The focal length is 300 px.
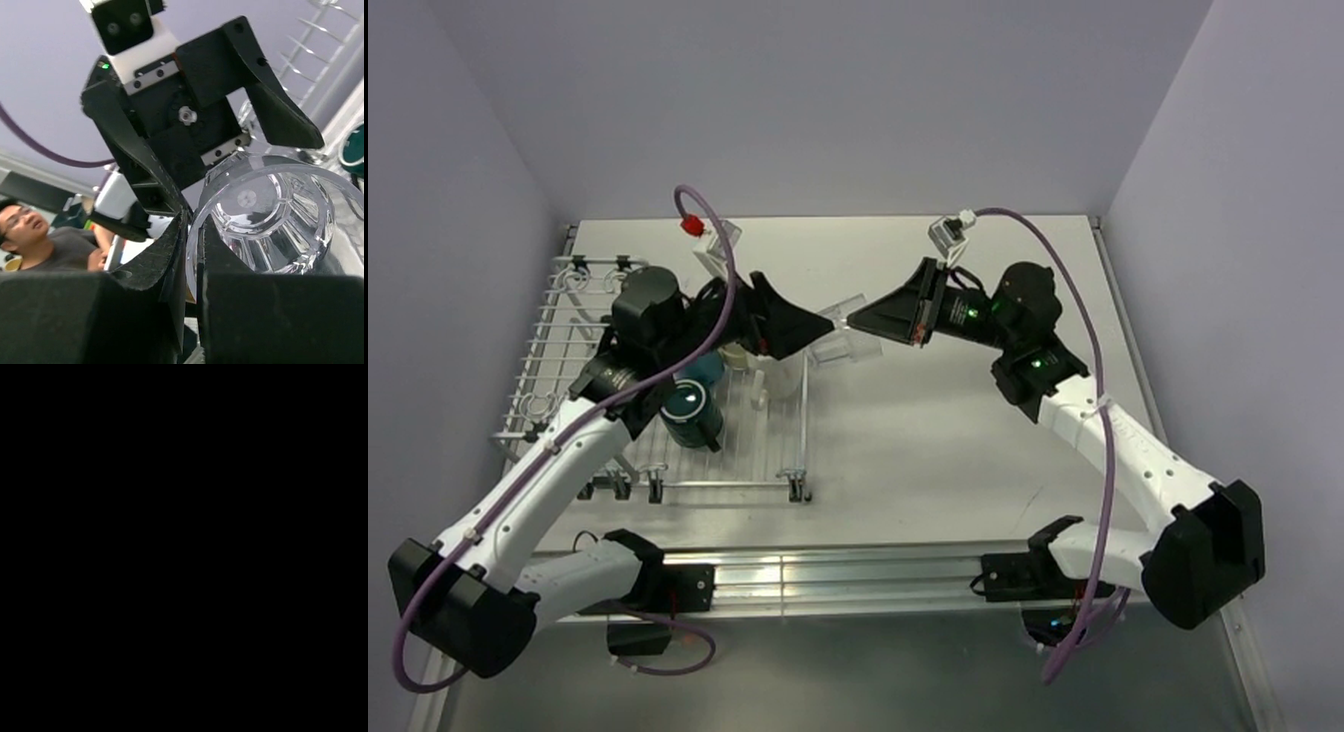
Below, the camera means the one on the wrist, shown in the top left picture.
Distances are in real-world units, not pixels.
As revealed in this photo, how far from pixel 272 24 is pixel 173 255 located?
2.221 feet

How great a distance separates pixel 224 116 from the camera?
25.3cm

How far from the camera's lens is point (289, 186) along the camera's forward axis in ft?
0.603

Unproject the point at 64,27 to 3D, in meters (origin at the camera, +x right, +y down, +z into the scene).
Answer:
(-0.256, -0.338, 0.662)

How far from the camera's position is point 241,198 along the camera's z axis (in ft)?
0.655

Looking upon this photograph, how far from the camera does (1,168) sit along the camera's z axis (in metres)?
0.912

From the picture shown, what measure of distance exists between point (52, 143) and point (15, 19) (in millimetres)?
294

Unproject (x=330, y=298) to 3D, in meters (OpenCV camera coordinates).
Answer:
(0.016, 0.012, 0.030)

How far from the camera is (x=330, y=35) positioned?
62.6 centimetres

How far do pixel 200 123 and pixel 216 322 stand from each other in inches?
9.07

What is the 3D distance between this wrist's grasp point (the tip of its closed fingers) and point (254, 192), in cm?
6.6

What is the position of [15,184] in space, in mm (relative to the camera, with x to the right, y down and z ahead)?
(-503, 6, 933)

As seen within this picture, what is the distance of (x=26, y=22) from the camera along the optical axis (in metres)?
0.664

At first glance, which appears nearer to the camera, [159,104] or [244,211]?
[244,211]

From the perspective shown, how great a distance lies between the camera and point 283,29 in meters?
0.628

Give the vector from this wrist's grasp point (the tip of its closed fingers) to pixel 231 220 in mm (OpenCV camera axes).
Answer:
(27, 8, 52)

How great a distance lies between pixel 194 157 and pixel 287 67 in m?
0.537

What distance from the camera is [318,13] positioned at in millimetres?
553

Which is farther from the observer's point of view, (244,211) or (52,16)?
(52,16)

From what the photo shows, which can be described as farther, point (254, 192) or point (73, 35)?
point (73, 35)

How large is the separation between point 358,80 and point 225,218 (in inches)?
25.92

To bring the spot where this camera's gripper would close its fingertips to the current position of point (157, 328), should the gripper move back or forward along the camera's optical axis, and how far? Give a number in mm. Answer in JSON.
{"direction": "back", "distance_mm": 90}

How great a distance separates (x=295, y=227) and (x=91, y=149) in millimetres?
724

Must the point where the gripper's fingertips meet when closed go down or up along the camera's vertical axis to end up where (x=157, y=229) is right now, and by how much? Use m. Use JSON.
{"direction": "down", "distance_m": 0.072}

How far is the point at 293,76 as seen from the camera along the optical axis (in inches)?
26.73

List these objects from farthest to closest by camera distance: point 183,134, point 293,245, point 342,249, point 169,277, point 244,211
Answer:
1. point 183,134
2. point 244,211
3. point 293,245
4. point 342,249
5. point 169,277

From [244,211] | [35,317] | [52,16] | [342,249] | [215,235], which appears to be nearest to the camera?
[35,317]
